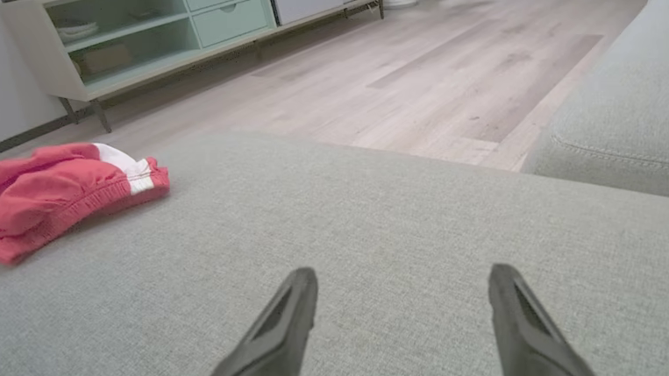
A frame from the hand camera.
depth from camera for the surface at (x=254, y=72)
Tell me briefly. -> Approximately 2346mm.
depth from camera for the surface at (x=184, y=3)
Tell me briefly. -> Approximately 2062mm.
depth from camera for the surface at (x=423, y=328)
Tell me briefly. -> Approximately 220mm.
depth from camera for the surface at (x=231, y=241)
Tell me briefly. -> Approximately 340mm.
